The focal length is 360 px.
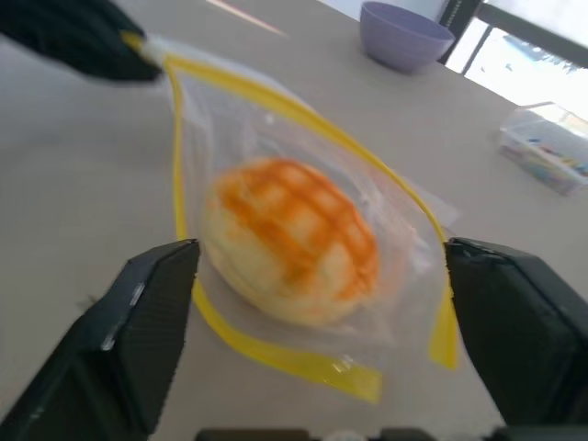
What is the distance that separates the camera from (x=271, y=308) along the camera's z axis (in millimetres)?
146

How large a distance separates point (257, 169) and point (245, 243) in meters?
0.036

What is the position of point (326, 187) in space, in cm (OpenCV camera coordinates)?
(1.6, -1.5, 16.2)

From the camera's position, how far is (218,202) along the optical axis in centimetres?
15.5

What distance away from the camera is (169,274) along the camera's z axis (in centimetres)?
8.0

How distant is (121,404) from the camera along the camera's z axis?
6.3 centimetres

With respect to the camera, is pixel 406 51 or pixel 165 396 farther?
pixel 406 51

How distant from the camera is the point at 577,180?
35.0cm

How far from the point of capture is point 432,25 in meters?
0.512

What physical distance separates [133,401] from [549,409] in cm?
7.2

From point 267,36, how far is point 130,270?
45.7cm

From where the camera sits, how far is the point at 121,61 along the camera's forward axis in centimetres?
14.0

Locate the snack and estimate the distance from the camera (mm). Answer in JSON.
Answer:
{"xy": [292, 239], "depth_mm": 144}

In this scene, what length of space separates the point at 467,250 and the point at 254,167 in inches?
3.98

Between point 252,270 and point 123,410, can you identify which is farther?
point 252,270

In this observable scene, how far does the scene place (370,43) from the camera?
0.475 meters

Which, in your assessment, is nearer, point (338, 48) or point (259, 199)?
point (259, 199)

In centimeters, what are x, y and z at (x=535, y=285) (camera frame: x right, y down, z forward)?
(4.6, 1.2, 6.7)
